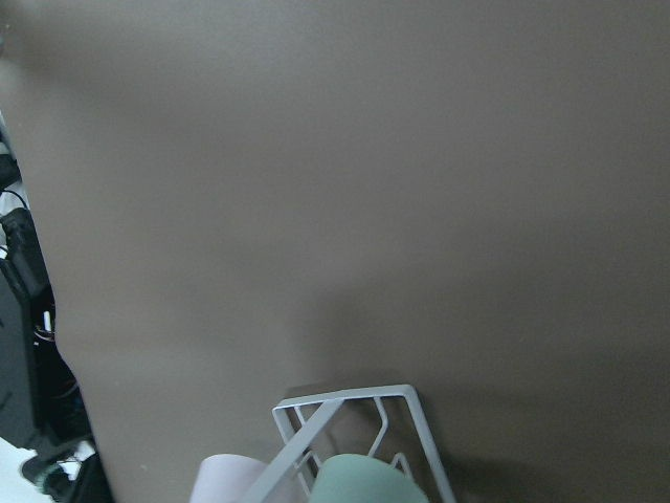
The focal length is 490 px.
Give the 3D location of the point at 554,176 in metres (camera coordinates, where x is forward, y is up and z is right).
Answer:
(0.292, 0.047, 0.131)

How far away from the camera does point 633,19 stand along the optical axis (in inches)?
10.09

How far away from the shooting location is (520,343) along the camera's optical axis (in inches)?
12.80

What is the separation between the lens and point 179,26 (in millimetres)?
389

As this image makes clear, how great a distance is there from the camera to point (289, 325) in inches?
16.20

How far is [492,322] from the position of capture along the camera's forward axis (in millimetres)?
331

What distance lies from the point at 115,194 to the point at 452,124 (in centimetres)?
32.8

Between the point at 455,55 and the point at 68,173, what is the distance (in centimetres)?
39.6

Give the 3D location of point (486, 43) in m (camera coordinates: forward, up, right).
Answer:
(0.292, 0.126, 0.090)

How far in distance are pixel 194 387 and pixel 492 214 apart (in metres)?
0.34

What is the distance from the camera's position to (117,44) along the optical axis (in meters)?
0.42

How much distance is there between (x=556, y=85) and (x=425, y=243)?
0.12 m

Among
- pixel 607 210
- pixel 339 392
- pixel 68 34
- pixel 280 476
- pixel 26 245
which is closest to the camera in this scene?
pixel 607 210

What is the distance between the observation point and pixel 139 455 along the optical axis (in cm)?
55.8

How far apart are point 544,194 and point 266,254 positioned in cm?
21.7

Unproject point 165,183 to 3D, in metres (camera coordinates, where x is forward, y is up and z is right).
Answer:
(0.436, 0.063, -0.152)

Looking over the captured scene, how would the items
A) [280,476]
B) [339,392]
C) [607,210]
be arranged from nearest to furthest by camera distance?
[607,210] → [280,476] → [339,392]

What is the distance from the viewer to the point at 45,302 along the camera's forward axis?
1.857 ft

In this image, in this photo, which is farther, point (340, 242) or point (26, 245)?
point (26, 245)

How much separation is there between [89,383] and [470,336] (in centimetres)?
45.2

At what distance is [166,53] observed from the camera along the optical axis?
15.77 inches

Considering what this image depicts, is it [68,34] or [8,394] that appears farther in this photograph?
[8,394]

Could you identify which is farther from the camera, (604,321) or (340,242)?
(340,242)
